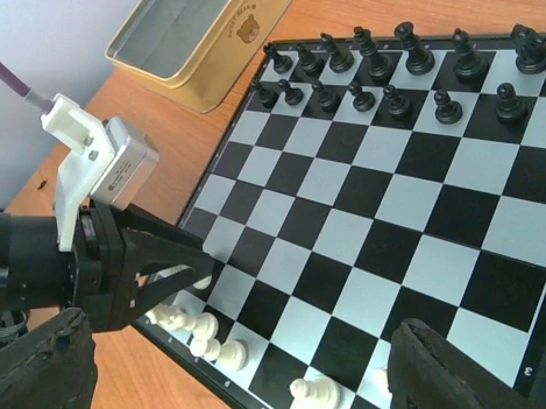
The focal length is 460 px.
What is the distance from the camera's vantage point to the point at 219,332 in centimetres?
31.4

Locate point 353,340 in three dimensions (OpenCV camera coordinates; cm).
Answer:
(4.4, 7.6, 26.3)

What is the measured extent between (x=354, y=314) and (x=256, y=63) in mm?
277

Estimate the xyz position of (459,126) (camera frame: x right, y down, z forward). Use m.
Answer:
(0.113, -0.048, 0.282)

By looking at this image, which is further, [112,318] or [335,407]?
[112,318]

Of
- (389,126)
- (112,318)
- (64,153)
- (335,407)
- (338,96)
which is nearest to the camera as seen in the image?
(335,407)

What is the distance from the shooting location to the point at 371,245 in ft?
0.922

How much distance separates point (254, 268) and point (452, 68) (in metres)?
0.188

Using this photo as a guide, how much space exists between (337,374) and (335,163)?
137 mm

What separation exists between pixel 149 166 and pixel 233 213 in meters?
0.110

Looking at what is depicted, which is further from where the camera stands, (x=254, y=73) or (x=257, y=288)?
(x=254, y=73)

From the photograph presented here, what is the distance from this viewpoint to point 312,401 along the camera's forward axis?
24.2cm

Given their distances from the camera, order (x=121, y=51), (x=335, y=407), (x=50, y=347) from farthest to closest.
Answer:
(x=121, y=51), (x=335, y=407), (x=50, y=347)

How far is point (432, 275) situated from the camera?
0.254m

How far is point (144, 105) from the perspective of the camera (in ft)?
1.758

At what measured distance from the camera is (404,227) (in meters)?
0.274

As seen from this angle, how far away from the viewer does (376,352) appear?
253 mm

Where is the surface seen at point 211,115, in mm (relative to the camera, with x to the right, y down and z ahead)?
(-62, -89, 451)

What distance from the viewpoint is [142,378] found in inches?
14.02

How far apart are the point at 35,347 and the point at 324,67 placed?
33.4cm

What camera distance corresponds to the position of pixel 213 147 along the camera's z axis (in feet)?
1.403

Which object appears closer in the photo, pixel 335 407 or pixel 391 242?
pixel 335 407

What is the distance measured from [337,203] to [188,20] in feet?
1.265
